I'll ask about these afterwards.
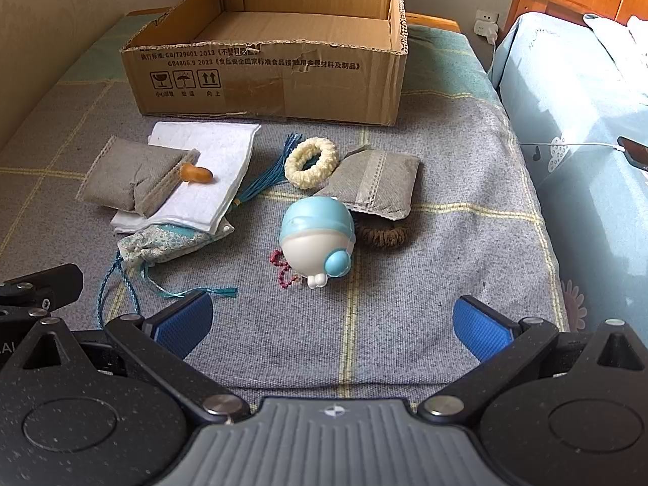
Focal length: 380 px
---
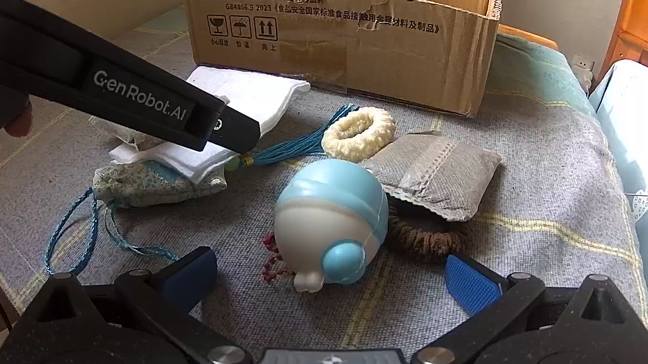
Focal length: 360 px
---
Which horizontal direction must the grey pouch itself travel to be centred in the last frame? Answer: left
